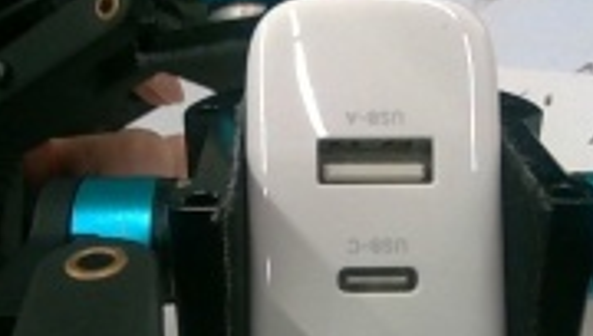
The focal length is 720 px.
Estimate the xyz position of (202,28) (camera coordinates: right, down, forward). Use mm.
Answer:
(-16, -23, 119)

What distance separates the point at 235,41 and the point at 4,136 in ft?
0.186

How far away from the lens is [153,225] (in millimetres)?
91

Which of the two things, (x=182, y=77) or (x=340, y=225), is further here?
(x=182, y=77)

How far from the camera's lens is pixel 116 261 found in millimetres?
77

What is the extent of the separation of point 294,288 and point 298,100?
0.025 m

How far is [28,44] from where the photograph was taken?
132 millimetres

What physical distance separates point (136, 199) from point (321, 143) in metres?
0.025

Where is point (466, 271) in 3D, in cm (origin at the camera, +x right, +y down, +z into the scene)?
(2.2, 1.4, 9.4)

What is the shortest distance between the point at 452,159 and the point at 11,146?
0.093 m

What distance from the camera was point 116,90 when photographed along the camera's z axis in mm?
135

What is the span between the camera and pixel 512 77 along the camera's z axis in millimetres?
286

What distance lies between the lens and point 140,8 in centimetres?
12.3

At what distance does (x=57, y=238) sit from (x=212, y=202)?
22mm

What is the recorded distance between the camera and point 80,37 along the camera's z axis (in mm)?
126

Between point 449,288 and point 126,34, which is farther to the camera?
point 126,34

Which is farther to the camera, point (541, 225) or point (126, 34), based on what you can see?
point (126, 34)

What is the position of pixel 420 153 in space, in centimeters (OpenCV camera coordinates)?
(1.6, -0.2, 9.5)

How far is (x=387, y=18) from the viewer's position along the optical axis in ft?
0.317

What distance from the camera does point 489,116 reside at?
96mm
